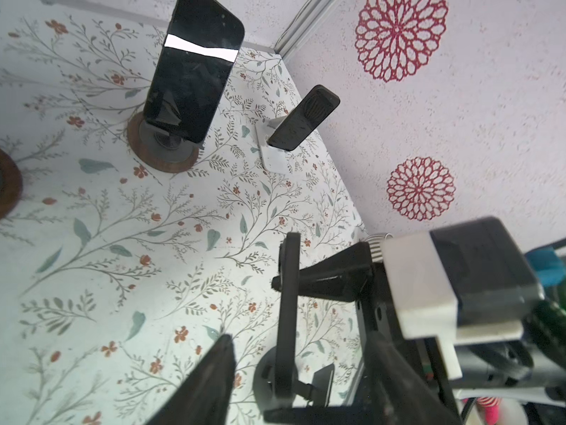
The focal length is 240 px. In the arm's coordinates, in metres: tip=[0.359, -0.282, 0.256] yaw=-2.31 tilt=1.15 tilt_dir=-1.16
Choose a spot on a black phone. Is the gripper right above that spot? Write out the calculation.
Black phone: pixel (204, 39)
Going straight down, the gripper lands at: (138, 353)
Offset right in the picture ~ -0.054 m (measured parallel to the ground, though from here the point appears right of the landing spot)
Offset up in the picture ~ 0.286 m
Picture right, in the arm's axes = (cos(yaw), sin(yaw)) = (cos(-2.31), sin(-2.31)) = (-0.674, -0.739)
Picture up, in the arm's axes = (-sin(yaw), cos(yaw)) = (0.739, -0.674)
Move = offset right * picture right + offset up * picture up = -0.054 * (-0.674, -0.739) + 0.286 * (0.739, -0.674) = (0.248, -0.153) m
Target = tip + move = (0.359, -0.282) + (0.248, -0.153) = (0.607, -0.435) m
Length of the move = sqrt(0.248**2 + (-0.153)**2) = 0.291 m
Lined up (within 0.02 m)? 0.291 >= 0.02, so no
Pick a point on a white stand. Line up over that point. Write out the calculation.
White stand: pixel (275, 163)
Going straight down, the gripper lands at: (138, 353)
Offset right in the picture ~ 0.152 m
Offset up in the picture ~ 0.328 m
Picture right, in the arm's axes = (cos(yaw), sin(yaw)) = (cos(-2.31), sin(-2.31)) = (-0.674, -0.739)
Picture up, in the arm's axes = (-sin(yaw), cos(yaw)) = (0.739, -0.674)
Move = offset right * picture right + offset up * picture up = 0.152 * (-0.674, -0.739) + 0.328 * (0.739, -0.674) = (0.140, -0.333) m
Target = tip + move = (0.359, -0.282) + (0.140, -0.333) = (0.499, -0.615) m
Length of the move = sqrt(0.140**2 + (-0.333)**2) = 0.361 m
Lined up already (within 0.02 m)? 0.361 >= 0.02, so no
